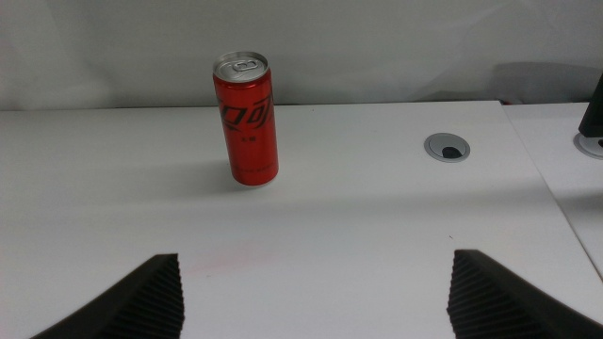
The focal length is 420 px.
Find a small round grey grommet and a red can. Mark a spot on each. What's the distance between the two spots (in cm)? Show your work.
Small round grey grommet: at (447, 146), depth ~ 55.0 cm
Red can: at (241, 71), depth ~ 41.0 cm
Offset in the image plane ~ 25.5 cm
Depth offset = 55.0 - 41.0 = 14.0 cm
Straight-line distance = sqrt(offset in the image plane**2 + depth offset**2) = sqrt(25.5**2 + 14.0**2) = 29.1 cm
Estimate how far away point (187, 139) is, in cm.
57.1
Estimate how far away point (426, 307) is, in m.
0.386
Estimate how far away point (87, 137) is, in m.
0.576
